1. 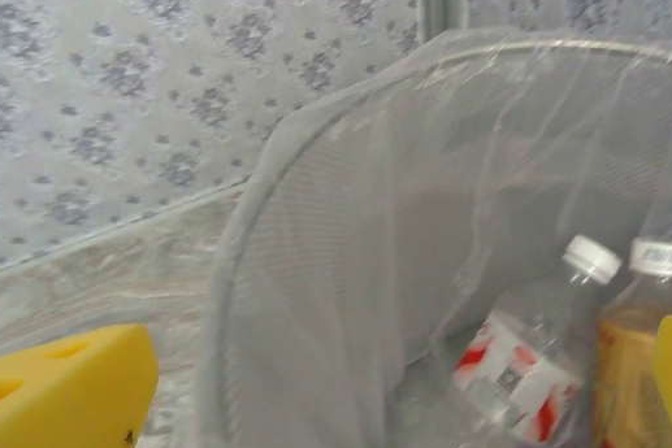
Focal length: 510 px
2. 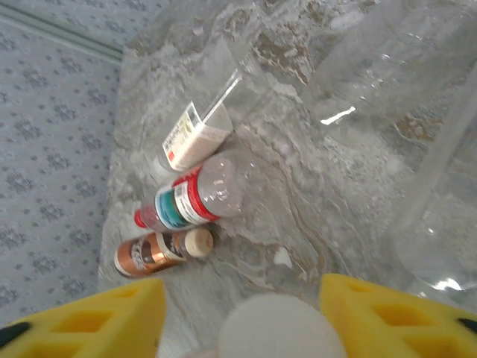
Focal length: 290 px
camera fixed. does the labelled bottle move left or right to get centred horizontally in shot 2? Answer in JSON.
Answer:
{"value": "right"}
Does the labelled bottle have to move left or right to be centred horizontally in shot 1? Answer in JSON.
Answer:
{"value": "left"}
